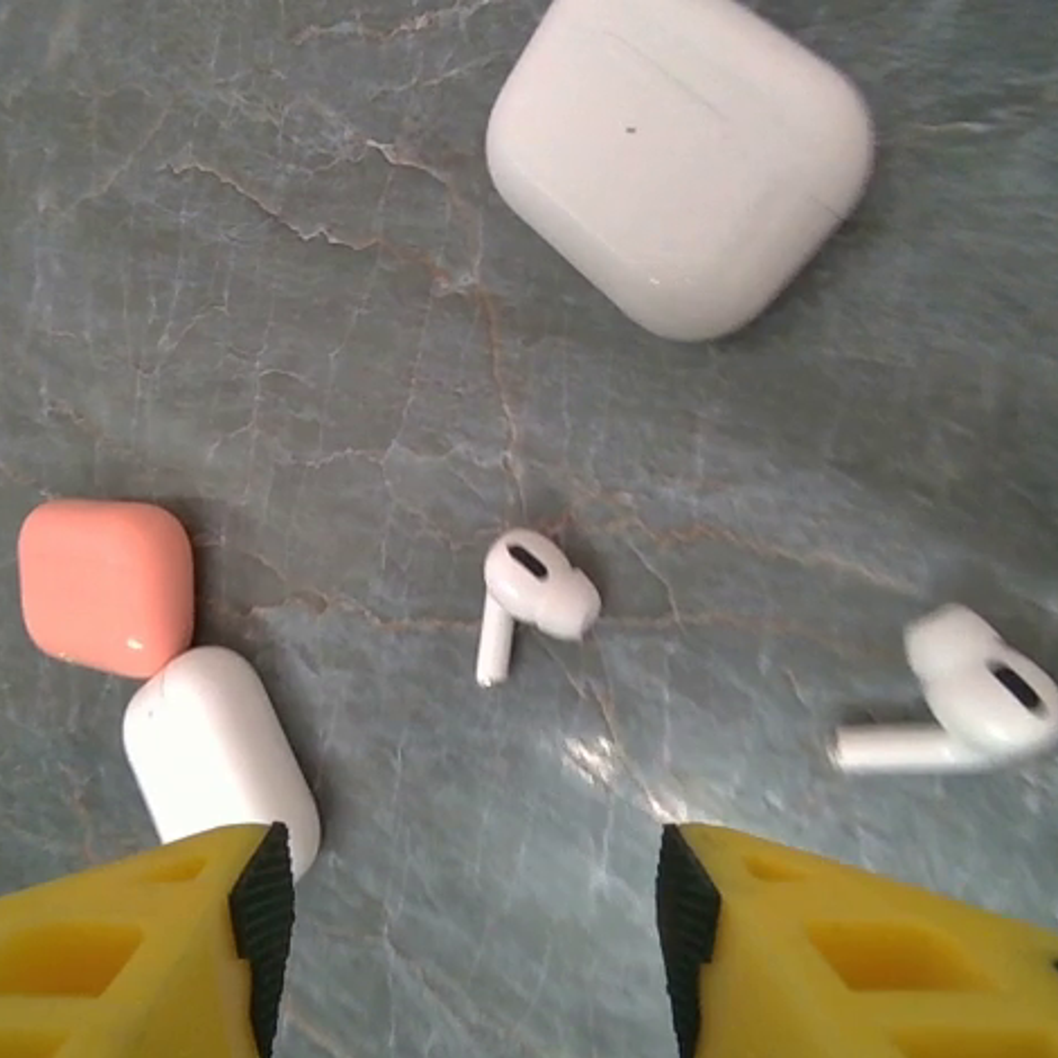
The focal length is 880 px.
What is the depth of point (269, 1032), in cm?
8.6
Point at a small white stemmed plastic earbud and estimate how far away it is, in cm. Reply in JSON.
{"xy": [530, 595], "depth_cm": 15.8}
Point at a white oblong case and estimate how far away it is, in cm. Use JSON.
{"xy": [219, 768], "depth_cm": 20.0}
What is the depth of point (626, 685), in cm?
16.3
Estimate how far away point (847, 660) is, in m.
0.141
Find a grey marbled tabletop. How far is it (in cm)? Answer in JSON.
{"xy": [82, 271], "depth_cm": 24.6}
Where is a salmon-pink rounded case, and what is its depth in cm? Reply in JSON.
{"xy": [106, 586], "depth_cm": 21.9}
